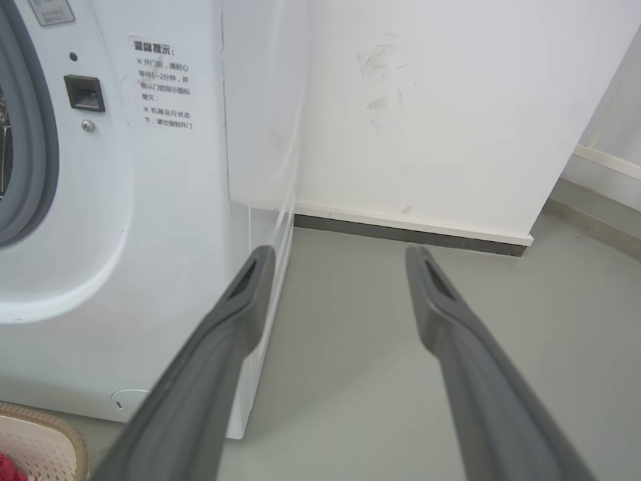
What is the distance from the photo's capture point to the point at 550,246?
3.363ft

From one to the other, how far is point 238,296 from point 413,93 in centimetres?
77.7

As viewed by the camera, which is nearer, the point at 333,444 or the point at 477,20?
the point at 333,444

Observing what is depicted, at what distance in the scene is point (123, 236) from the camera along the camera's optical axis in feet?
0.880

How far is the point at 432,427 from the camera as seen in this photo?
53.8 centimetres

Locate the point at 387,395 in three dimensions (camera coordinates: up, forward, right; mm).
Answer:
(-275, 581, 120)

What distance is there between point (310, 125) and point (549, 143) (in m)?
0.595

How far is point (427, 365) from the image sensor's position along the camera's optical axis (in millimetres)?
636

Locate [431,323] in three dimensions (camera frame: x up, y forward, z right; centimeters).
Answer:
(-2.2, 8.7, 2.9)

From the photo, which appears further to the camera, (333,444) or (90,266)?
(333,444)

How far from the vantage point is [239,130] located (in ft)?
0.798

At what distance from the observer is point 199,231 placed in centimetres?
25.8

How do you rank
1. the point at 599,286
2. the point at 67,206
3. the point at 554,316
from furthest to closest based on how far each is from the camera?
the point at 599,286
the point at 554,316
the point at 67,206

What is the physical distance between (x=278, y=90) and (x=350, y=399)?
0.497 metres

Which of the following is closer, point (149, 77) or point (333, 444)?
point (149, 77)

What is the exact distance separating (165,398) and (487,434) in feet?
0.204

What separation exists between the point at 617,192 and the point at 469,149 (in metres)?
0.907

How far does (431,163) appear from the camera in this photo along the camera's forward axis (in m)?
0.827

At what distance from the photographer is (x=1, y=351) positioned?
15.23 inches

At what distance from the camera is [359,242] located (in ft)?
3.089

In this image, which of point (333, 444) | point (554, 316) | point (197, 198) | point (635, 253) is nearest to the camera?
point (197, 198)

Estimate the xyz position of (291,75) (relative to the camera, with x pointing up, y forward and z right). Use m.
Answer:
(0.223, 0.444, -0.039)

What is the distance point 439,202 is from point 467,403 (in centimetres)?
88.1
